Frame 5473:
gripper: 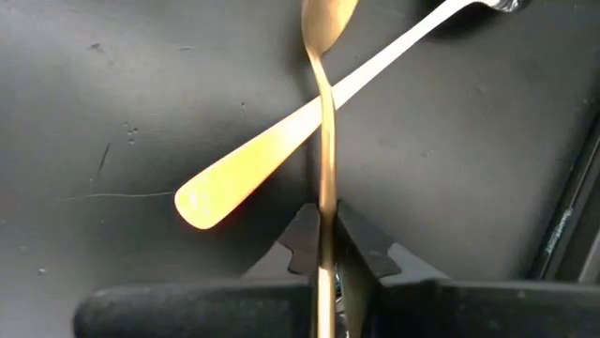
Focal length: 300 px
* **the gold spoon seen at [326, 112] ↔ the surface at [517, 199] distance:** 8.6 centimetres.
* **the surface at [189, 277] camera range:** 10.2 centimetres.
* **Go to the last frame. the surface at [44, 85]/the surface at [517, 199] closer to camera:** The surface at [44, 85].
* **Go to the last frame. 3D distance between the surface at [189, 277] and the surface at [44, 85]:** 7.4 centimetres.
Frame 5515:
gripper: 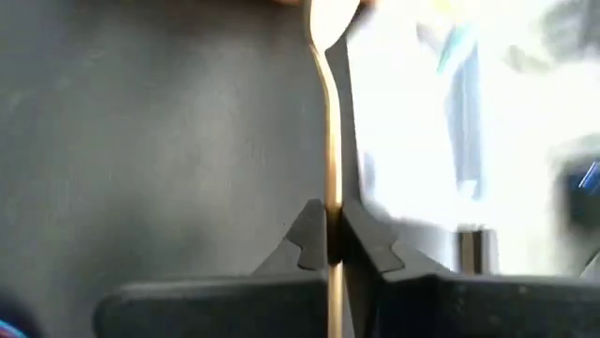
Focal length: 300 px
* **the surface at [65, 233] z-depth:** 16.7 centimetres.
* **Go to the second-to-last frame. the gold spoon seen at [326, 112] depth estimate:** 10.4 centimetres.
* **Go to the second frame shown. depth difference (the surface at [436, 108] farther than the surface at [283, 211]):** 10.7 centimetres.
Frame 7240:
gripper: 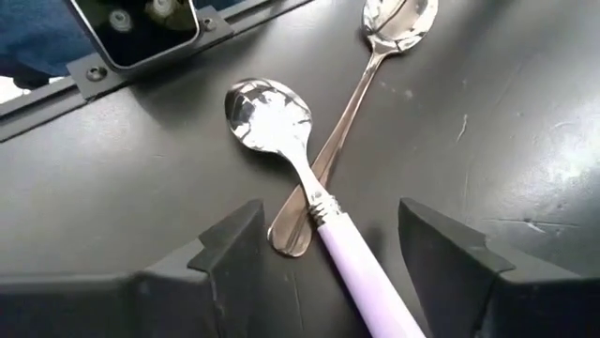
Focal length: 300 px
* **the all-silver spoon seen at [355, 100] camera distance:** 15.5 centimetres.
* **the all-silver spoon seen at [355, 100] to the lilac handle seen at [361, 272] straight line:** 8.6 centimetres.
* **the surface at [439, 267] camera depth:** 7.9 centimetres.
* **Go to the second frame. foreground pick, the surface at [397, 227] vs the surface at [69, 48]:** The surface at [69, 48].
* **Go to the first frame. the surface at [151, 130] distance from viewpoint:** 9.7 centimetres.
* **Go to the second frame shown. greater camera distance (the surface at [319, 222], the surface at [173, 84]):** The surface at [173, 84].
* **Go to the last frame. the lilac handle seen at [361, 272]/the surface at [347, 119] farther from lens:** The surface at [347, 119].
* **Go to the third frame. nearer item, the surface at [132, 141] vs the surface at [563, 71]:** The surface at [132, 141].
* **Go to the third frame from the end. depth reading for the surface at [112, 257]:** 9.7 centimetres.
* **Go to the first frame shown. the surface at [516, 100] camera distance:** 11.8 centimetres.
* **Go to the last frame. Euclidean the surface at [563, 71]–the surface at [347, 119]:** 13.6 centimetres.
